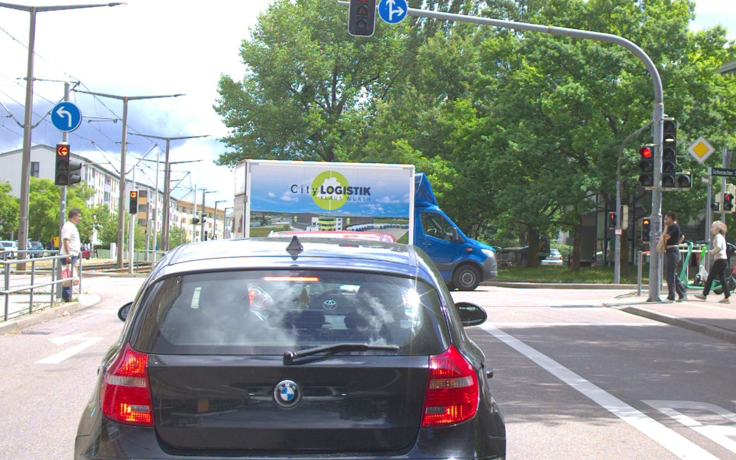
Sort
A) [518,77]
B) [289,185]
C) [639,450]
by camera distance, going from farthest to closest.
1. [518,77]
2. [289,185]
3. [639,450]

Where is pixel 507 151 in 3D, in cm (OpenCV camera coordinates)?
(595, -332, 6256)

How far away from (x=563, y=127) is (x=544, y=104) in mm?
4504

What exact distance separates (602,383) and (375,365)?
949cm

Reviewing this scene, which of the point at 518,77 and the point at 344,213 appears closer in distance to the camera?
the point at 344,213

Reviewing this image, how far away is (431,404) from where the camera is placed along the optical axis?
5.48 meters

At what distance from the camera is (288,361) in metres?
5.41

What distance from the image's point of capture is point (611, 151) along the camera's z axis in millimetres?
64065

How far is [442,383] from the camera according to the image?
549 cm

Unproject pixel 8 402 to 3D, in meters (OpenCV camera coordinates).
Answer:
(-2.98, 1.42, 12.18)

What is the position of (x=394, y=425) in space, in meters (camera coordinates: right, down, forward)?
(0.09, 0.70, 5.27)

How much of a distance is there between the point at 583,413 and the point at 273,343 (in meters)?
6.58

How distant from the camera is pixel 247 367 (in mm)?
5191

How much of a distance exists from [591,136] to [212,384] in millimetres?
51921

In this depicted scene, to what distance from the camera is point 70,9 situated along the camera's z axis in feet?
174

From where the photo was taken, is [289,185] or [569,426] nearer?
[569,426]

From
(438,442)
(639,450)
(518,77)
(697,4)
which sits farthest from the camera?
(518,77)

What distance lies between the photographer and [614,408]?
12394mm

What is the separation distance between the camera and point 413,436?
17.2ft

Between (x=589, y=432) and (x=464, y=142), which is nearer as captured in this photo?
(x=589, y=432)

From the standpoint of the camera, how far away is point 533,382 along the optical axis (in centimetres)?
1450

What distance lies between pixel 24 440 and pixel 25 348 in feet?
25.1

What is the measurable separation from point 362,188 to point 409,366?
32619mm
